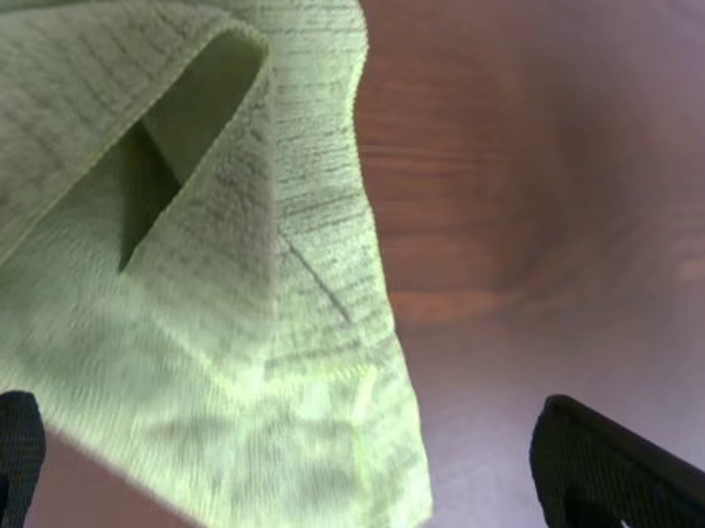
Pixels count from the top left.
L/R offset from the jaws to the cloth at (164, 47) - 0.03 metres left
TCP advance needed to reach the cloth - 0.08 metres
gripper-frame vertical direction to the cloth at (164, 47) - up
